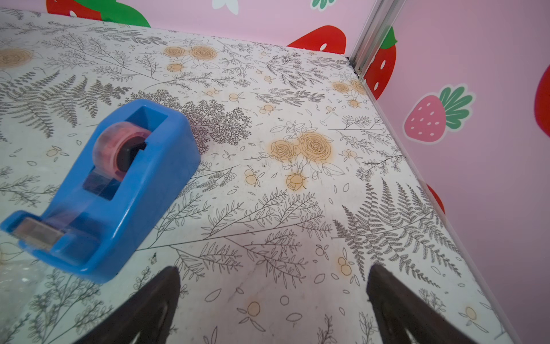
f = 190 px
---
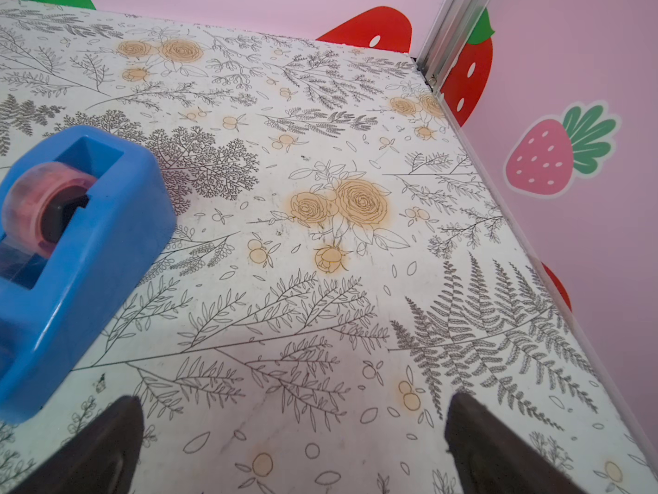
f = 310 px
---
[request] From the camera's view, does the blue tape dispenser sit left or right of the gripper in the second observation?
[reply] left
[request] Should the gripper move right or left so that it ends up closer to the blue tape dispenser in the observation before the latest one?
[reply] left
